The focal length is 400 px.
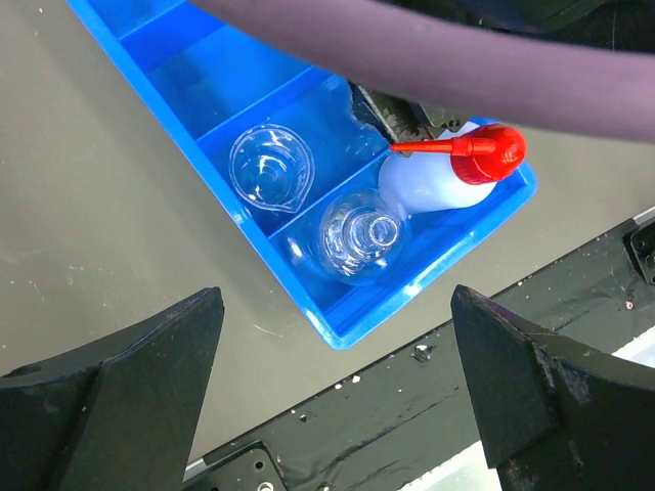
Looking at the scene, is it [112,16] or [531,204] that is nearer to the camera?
[112,16]

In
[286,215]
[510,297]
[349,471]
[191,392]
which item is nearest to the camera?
[191,392]

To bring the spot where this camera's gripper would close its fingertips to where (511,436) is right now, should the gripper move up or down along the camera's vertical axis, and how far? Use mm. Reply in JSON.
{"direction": "down", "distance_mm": 28}

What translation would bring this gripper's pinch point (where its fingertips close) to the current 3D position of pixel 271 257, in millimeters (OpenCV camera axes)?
(-40, -12, 110)

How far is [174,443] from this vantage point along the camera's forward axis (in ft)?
0.350

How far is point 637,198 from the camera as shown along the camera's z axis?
1.381 feet

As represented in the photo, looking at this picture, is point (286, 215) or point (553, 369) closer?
point (553, 369)

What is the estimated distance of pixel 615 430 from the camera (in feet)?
0.198

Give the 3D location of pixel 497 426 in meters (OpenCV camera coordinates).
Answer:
(0.044, 0.048, 0.106)

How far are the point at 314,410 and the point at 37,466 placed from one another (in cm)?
30.9

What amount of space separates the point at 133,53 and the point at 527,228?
0.374 m

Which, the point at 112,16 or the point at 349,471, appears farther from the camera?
the point at 349,471

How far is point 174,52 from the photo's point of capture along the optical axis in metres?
0.319

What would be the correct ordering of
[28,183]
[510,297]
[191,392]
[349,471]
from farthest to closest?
[510,297], [349,471], [28,183], [191,392]

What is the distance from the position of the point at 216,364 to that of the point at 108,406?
0.892ft

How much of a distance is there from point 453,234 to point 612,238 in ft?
0.748

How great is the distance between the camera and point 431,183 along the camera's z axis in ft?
0.865

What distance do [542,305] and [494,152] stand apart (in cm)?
24.2

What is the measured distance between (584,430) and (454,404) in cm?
33.5

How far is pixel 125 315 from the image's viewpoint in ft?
1.049

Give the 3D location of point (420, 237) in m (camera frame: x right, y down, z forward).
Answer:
(0.076, -0.007, 0.349)

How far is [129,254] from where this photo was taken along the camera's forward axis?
32.0 cm

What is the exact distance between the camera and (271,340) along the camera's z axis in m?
0.344

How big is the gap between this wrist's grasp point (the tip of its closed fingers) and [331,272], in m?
0.157

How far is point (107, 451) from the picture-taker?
0.077m

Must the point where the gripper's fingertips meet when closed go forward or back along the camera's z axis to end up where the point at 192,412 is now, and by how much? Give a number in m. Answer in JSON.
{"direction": "back", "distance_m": 0.029}

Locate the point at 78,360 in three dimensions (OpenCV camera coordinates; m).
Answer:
(-0.052, 0.023, 0.080)
